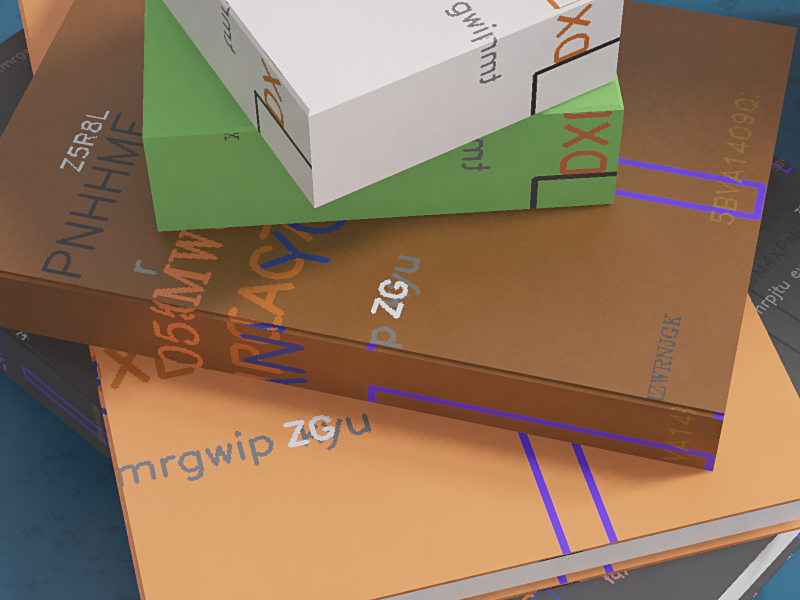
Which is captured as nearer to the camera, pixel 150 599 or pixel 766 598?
pixel 150 599

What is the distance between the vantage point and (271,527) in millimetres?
408

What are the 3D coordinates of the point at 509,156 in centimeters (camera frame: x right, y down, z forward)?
(2.4, -3.1, 42.2)

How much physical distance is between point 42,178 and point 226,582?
0.354ft

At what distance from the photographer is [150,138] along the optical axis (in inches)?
16.13

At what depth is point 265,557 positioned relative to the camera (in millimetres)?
403

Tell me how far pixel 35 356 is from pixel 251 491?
2.90 inches

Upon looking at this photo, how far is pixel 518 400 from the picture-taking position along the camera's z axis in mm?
414

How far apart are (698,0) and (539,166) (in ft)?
0.521

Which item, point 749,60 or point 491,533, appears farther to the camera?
point 749,60

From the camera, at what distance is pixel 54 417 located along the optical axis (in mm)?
470

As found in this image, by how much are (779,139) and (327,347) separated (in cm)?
17.1

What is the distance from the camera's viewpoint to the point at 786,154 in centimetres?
52.3

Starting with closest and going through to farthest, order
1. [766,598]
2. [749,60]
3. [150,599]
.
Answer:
[150,599] → [766,598] → [749,60]

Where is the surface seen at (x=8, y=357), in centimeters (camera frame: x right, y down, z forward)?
(-9.5, 1.4, 47.0)

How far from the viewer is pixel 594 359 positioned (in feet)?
1.345

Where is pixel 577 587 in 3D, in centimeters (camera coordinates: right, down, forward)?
(3.8, 6.2, 41.3)

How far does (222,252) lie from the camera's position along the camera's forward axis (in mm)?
430

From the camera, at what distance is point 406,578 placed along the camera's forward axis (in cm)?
40.0

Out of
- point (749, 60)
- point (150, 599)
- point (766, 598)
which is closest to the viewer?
point (150, 599)

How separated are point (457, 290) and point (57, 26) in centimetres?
15.0

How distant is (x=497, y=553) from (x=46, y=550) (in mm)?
111

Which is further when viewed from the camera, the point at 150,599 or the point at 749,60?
the point at 749,60
